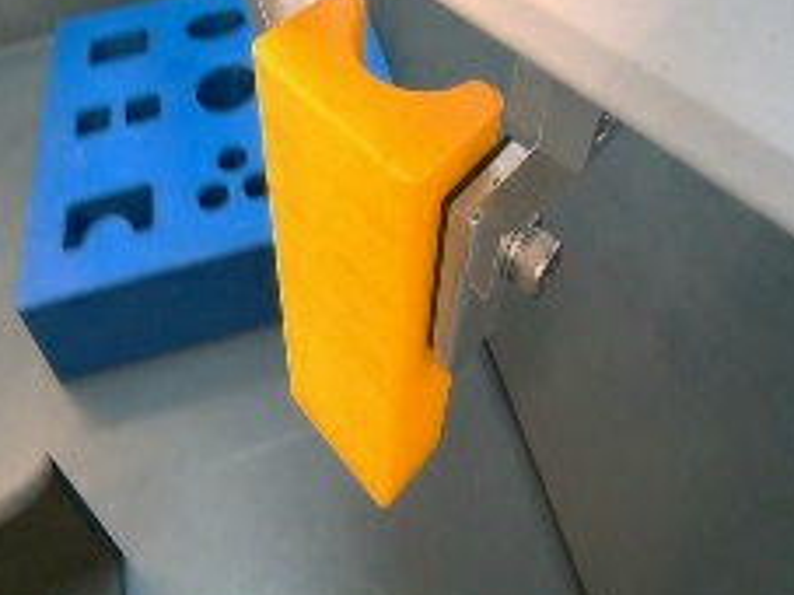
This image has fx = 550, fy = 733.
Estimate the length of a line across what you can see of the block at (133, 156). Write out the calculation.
Physical size ≈ 22.8 cm
Edge pixels: (120, 10), (151, 355)
Size in pixels = √((151 - 120)² + (355 - 10)²) = 346 px
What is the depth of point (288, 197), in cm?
13.6
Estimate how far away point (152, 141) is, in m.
0.340
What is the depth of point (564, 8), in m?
0.071
